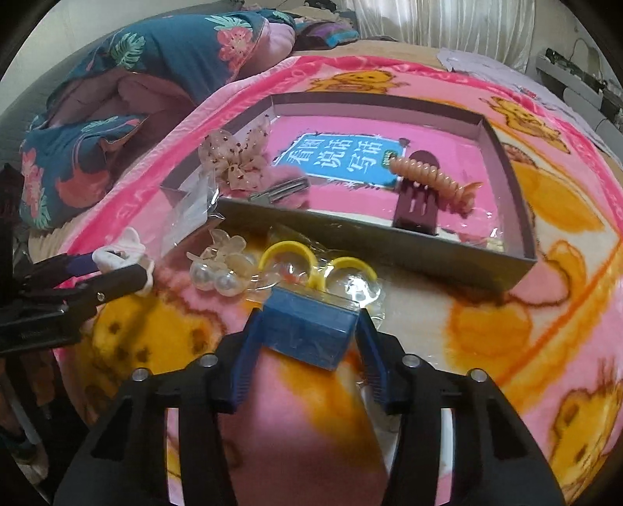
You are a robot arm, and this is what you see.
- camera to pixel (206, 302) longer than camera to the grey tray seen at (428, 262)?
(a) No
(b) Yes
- (b)
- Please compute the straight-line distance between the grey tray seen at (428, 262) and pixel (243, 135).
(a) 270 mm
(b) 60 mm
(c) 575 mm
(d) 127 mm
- (a)
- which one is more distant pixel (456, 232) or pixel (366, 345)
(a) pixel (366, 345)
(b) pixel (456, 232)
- (b)
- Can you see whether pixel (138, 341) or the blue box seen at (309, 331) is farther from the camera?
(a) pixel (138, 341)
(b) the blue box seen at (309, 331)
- (a)
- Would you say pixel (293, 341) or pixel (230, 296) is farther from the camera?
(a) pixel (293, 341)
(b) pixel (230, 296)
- (b)
